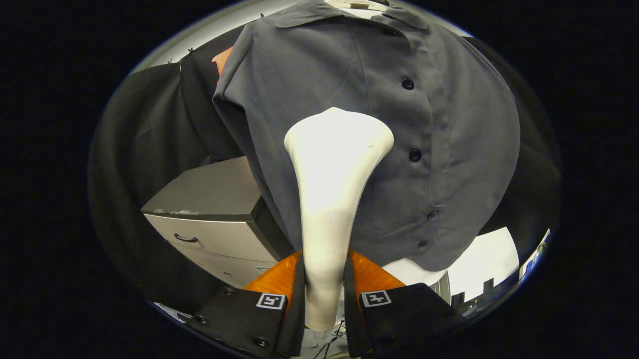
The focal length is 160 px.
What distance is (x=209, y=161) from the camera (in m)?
0.891

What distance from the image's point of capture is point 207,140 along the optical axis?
0.812 m

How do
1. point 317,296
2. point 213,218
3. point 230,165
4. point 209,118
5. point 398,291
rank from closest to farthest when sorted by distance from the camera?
point 398,291
point 317,296
point 213,218
point 230,165
point 209,118

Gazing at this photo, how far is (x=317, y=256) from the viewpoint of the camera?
0.104m

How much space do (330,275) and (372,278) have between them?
32mm

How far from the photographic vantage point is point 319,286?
9.7cm

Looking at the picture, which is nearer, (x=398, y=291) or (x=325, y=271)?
(x=398, y=291)

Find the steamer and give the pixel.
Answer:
[332,170]

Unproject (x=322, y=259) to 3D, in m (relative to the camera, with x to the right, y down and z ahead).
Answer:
(-0.001, 0.064, 0.102)

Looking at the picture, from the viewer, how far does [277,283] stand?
0.078m

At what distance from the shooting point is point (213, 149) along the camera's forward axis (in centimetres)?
86.9

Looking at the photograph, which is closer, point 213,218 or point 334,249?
point 334,249

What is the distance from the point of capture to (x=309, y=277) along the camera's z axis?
100 millimetres

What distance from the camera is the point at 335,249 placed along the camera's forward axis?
10.5cm

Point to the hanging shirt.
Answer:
[310, 65]

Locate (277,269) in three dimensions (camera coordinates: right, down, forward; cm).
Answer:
(-3.4, 7.4, 9.5)

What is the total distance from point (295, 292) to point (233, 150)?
1.077 metres

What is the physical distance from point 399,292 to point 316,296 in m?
0.071

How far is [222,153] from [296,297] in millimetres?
1112
